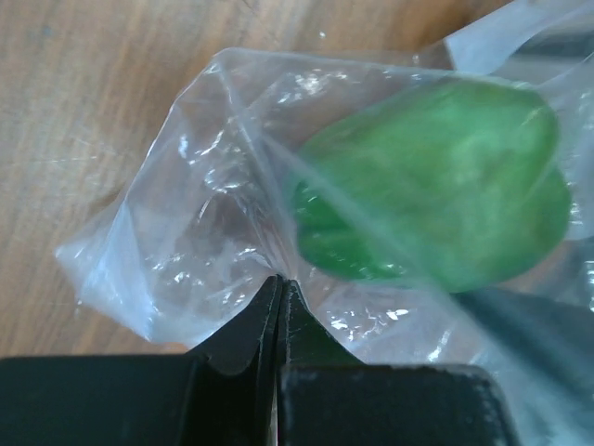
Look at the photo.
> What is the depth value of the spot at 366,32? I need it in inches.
Around 5 in.
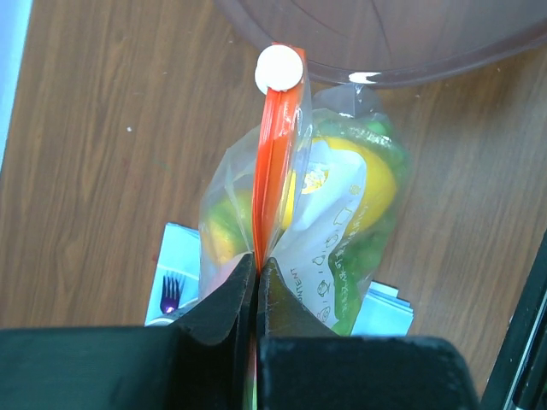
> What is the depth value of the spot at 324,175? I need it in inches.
Around 7 in.
